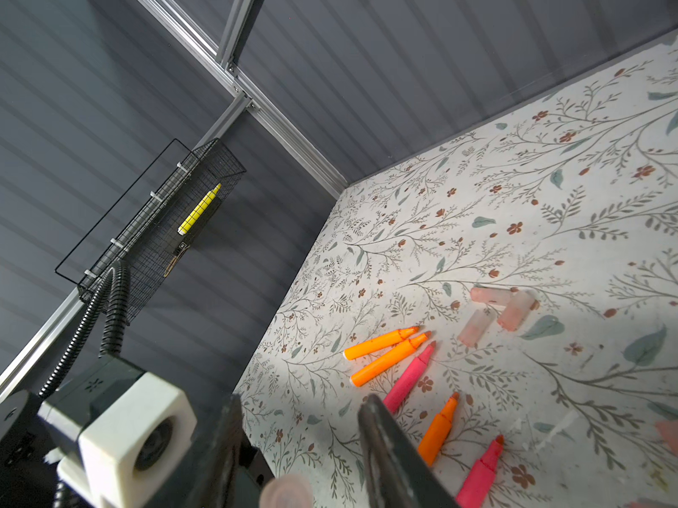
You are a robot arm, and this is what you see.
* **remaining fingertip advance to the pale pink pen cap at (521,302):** 16cm
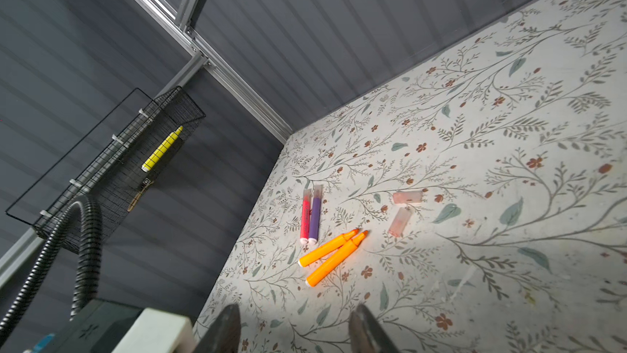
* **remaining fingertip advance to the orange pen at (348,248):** 22cm
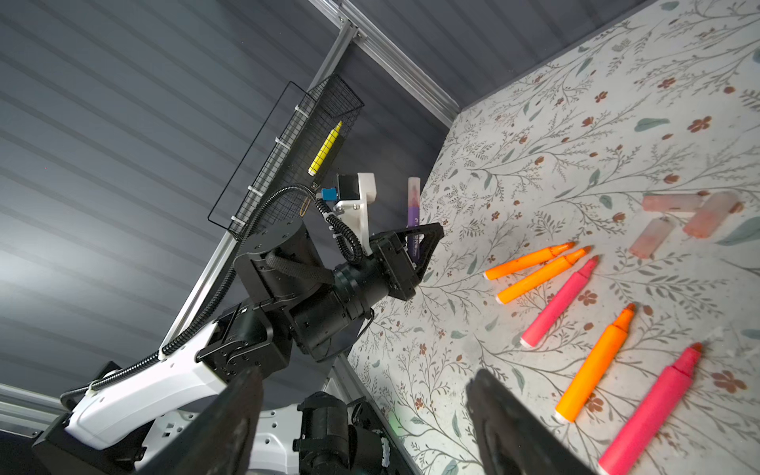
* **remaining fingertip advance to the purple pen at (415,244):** 22cm
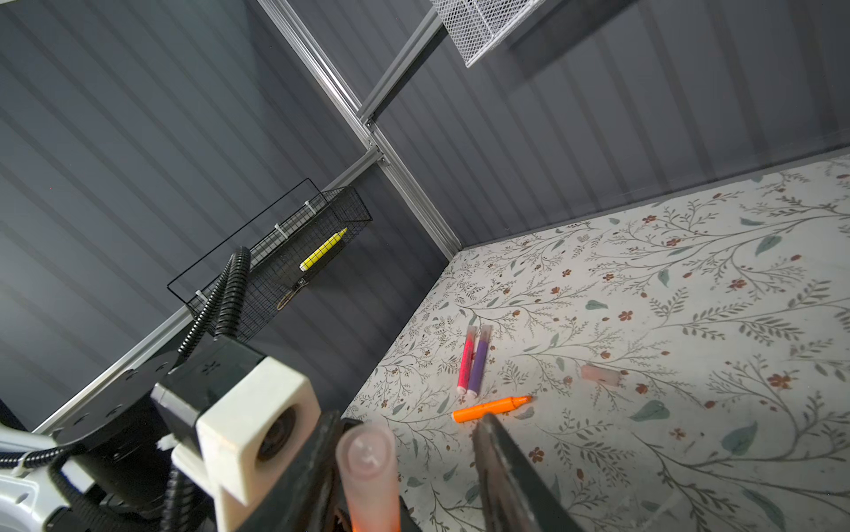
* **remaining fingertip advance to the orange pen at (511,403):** 20cm
